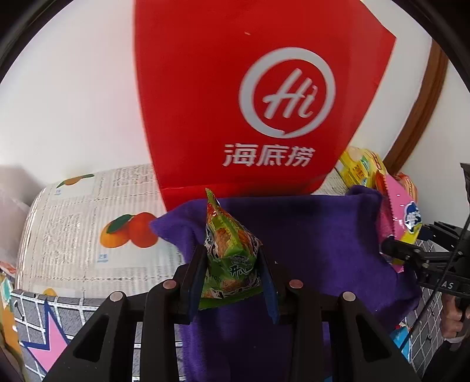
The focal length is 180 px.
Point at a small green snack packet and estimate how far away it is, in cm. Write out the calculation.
Location: (232, 277)
Edge pixels: (206, 249), (257, 252)
Size in the image = √((257 - 206)² + (252 - 249)²) = 51 px
True size ≈ 3.1 cm
Distance = focal length · true size / size in the image = 180 · 3.1 / 51 = 10.9 cm
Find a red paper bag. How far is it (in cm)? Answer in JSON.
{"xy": [255, 93], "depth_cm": 11.2}
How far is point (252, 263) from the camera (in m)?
0.104
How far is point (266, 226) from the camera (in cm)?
21.2
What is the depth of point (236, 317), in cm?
15.1
